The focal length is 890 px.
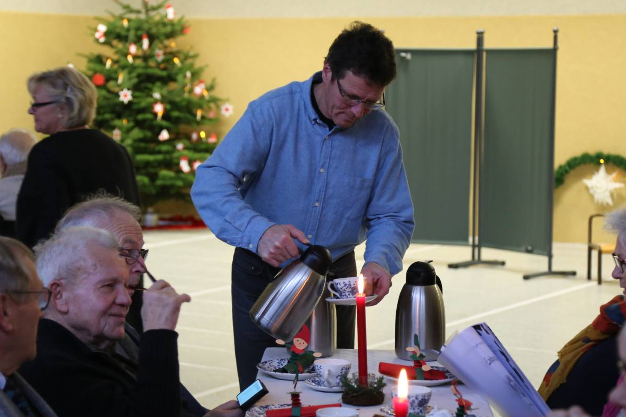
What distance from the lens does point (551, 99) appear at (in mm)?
8371

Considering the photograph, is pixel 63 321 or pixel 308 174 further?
pixel 308 174

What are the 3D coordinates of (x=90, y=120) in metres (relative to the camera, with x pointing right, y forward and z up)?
(-1.01, 4.01, 0.40)

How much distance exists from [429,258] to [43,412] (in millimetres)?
7712

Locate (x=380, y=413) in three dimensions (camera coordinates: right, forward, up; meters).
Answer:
(0.16, 2.13, -0.49)

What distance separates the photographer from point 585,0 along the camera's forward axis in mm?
10526

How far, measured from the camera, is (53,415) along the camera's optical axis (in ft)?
6.16

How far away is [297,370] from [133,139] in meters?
8.65

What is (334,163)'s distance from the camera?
3.00 metres

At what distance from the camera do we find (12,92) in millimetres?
11311

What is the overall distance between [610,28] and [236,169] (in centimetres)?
867

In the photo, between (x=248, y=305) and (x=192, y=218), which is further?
(x=192, y=218)

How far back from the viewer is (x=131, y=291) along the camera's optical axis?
231cm

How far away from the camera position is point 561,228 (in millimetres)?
10751

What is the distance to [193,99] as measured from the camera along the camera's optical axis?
1120cm

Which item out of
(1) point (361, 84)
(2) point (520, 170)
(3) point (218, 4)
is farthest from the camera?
(3) point (218, 4)

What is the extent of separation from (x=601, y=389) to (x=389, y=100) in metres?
7.01

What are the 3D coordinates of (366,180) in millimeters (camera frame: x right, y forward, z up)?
(182, 3027, 96)

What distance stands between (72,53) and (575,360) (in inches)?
414

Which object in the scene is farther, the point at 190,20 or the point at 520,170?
the point at 190,20

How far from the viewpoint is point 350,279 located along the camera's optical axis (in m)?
2.66

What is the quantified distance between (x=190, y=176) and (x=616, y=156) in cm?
515

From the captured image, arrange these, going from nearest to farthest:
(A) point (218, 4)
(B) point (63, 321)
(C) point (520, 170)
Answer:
1. (B) point (63, 321)
2. (C) point (520, 170)
3. (A) point (218, 4)
